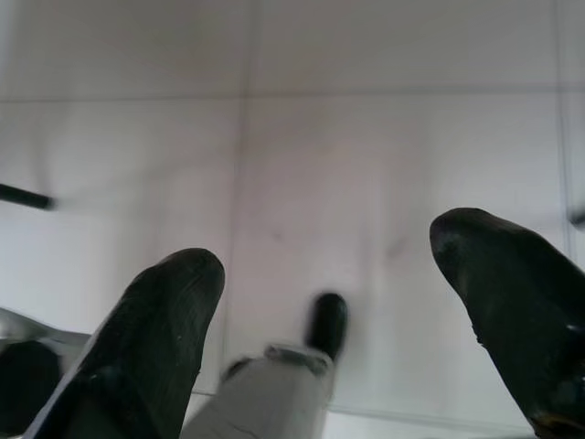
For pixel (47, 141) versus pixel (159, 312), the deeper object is pixel (47, 141).
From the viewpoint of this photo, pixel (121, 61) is 881 millimetres away.
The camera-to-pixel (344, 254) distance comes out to 640 millimetres.
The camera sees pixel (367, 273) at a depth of 623 millimetres.
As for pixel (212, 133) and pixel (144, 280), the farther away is pixel (212, 133).
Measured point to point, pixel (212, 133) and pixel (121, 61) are 306 millimetres apart.
